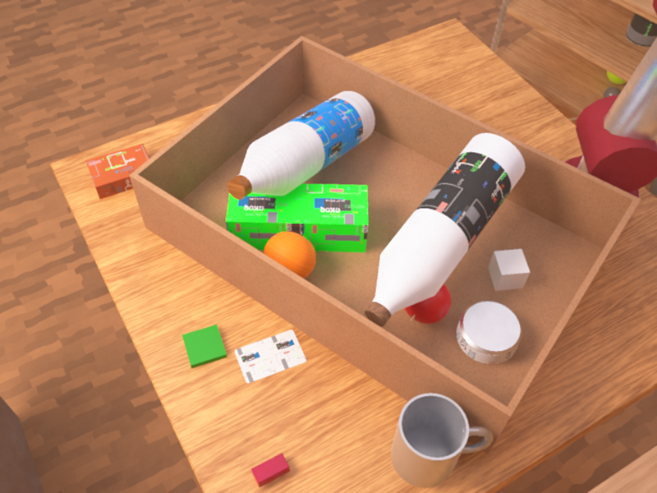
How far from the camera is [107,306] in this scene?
6.041 feet

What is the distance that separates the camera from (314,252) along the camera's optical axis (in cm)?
98.1

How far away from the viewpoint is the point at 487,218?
36.40 inches

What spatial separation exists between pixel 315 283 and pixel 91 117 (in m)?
1.547

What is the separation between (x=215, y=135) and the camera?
42.77 inches

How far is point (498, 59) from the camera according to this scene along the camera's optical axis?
1.331m

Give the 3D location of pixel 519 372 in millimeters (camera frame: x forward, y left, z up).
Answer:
(932, -258, -171)

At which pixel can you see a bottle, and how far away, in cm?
[445, 225], 88.3 cm

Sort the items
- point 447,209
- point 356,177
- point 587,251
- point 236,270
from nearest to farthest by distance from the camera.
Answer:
point 447,209
point 236,270
point 587,251
point 356,177

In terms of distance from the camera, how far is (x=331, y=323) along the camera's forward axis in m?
0.891

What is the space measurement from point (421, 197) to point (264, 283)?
1.063 feet

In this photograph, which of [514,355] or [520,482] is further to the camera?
[520,482]

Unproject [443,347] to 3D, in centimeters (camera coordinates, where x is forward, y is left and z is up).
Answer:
(95.3, -15.8, -13.9)

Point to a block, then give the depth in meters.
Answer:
(508,269), 0.982 meters

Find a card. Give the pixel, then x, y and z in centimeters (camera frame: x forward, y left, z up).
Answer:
[269, 356], at (94.1, 8.0, -15.0)

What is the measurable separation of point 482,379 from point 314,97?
0.594 m

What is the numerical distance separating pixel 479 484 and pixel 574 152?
0.616 metres

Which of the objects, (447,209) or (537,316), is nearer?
(447,209)

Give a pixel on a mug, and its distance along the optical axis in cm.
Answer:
(432, 437), 87.4 cm

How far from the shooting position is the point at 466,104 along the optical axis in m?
1.252

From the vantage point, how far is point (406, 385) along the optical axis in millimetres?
878
